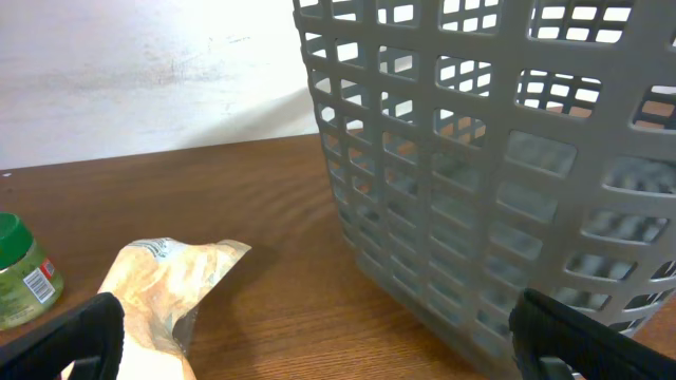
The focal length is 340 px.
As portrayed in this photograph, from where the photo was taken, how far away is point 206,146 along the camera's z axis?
0.61 meters

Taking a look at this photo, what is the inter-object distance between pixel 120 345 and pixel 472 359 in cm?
23.3

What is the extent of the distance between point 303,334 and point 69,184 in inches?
18.43

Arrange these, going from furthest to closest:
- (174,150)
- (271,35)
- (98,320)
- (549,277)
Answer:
(174,150), (271,35), (549,277), (98,320)

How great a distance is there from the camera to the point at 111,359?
0.287 feet

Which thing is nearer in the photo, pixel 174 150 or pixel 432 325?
pixel 432 325

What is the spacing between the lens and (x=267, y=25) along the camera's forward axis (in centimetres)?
52.5

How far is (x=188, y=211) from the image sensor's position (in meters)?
0.44

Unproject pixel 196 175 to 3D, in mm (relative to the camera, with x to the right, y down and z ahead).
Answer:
(-216, -23, 517)

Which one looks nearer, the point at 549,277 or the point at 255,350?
the point at 549,277

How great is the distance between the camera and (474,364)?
0.25 metres

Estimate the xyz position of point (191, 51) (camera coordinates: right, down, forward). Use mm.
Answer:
(-229, -216, 526)

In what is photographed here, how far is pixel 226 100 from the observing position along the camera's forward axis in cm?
57.4

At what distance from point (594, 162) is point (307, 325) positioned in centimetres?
24.1

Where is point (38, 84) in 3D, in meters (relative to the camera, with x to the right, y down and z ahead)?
(-0.460, -0.162, 0.518)

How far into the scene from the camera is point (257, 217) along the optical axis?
420mm

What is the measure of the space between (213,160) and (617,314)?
1.744 ft

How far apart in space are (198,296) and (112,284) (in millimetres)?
61

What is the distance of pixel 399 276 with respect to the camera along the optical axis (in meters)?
0.27

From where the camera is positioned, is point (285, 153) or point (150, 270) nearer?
point (150, 270)

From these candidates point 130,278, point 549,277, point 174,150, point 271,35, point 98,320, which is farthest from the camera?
point 174,150

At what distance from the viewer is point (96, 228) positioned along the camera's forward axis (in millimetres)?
419

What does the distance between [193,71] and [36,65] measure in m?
0.22
